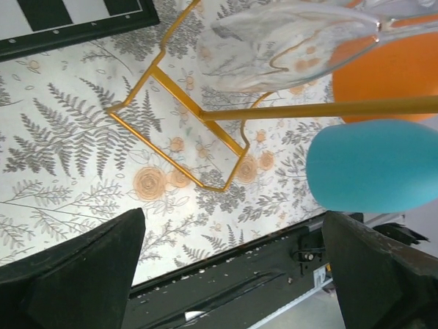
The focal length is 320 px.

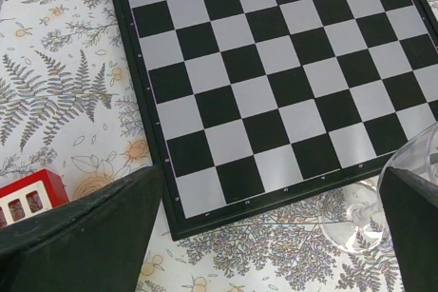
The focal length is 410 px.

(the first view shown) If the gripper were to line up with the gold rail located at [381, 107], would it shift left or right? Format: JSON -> {"estimate": "right"}
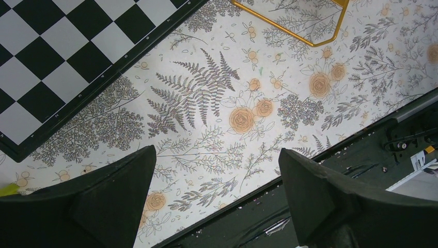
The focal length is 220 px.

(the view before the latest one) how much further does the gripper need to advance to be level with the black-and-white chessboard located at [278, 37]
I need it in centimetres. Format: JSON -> {"estimate_cm": 24.8}
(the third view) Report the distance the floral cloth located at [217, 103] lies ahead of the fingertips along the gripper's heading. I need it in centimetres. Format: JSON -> {"estimate_cm": 15.5}
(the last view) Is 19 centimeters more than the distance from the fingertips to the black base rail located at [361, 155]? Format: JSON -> {"estimate": false}
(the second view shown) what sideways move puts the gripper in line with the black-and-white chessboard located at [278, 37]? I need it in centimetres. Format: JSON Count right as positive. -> {"right_cm": 0.6}
